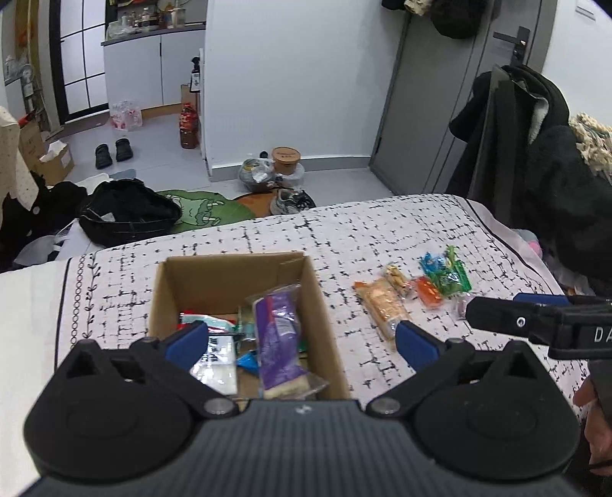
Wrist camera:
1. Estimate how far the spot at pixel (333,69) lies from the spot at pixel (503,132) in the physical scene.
About 100.8 centimeters.
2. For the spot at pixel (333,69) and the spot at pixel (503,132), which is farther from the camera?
The spot at pixel (333,69) sits farther back.
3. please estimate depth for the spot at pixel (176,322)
It's about 29.4 centimeters away.
